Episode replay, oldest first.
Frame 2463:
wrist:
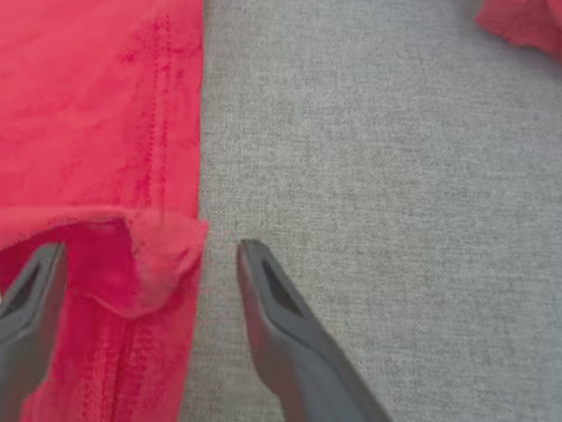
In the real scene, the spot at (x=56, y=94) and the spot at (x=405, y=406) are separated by 16.2 cm, point to point.
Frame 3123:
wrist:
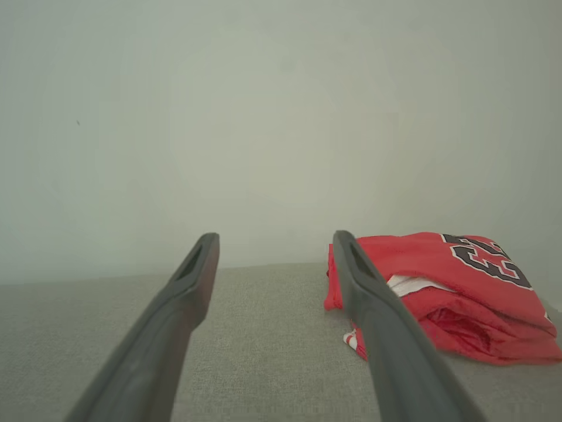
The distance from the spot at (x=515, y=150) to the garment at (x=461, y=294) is 47.0 cm.
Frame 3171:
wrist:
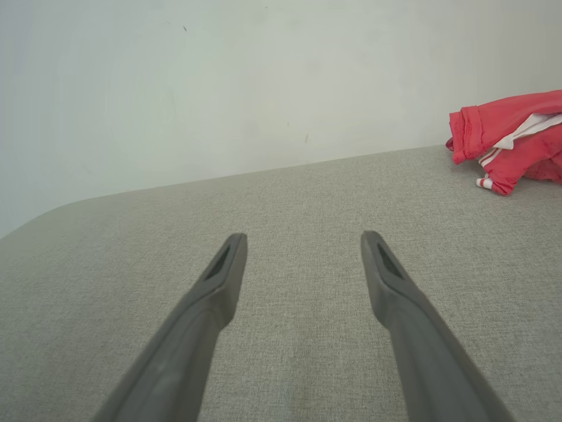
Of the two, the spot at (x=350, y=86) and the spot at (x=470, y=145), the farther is the spot at (x=350, y=86).
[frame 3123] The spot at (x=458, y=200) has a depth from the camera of 59.1 cm.
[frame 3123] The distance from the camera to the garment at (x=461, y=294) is 25.8 cm.
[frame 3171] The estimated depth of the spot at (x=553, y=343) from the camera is 14.1 cm.
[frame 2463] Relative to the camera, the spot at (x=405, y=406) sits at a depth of 13.6 cm.
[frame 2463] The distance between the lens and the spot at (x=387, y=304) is 15.0 cm.
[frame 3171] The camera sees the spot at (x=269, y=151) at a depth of 68.0 cm.
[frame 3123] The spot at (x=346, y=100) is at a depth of 53.6 cm.
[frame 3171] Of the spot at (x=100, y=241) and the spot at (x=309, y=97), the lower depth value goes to the spot at (x=100, y=241).
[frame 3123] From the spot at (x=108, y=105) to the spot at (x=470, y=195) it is 72.6 cm.
